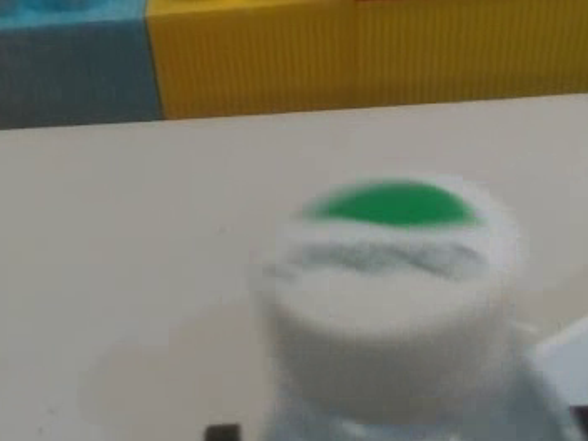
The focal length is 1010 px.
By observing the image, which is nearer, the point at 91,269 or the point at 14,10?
the point at 91,269

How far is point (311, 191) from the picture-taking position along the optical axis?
425 mm

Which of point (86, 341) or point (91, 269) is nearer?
point (86, 341)

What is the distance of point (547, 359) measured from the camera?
25.4 cm

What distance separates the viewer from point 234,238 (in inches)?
16.00

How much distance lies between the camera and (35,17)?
732mm

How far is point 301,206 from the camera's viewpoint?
0.417m

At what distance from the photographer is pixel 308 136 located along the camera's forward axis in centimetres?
45.4

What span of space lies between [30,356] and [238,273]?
0.279 ft

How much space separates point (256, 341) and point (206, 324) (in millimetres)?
21

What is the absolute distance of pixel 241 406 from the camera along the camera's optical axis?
0.341 meters

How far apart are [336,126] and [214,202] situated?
72 millimetres

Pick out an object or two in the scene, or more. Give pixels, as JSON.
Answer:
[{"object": "bottle", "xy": [406, 393]}]

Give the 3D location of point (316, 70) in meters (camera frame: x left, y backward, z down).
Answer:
(-0.016, -0.755, -0.110)

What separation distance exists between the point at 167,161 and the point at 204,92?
1.059ft

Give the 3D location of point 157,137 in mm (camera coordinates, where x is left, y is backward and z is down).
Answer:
(62, -459, -38)

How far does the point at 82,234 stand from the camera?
411mm

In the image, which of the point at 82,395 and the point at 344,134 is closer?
the point at 82,395
